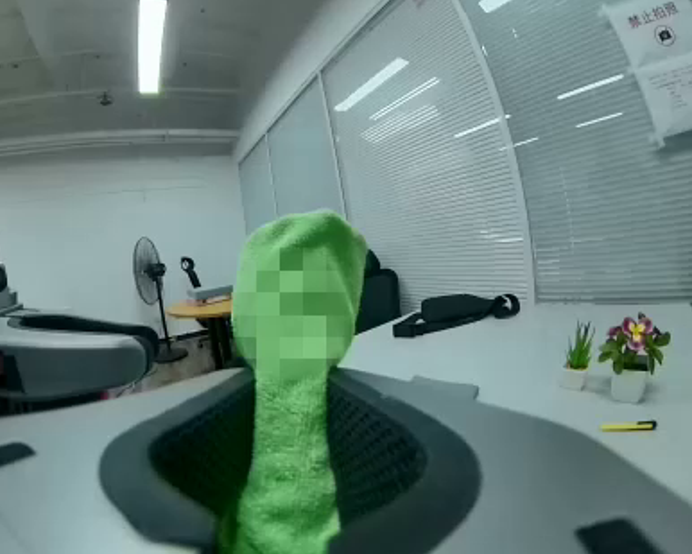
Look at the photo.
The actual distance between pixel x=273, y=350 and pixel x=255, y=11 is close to 3.33 metres.
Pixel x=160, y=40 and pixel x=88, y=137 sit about 1.71 metres from each other.
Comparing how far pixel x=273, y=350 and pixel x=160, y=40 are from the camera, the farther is pixel x=160, y=40.
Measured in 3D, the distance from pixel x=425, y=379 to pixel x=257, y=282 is 0.61 metres.
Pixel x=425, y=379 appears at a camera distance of 0.63 metres.
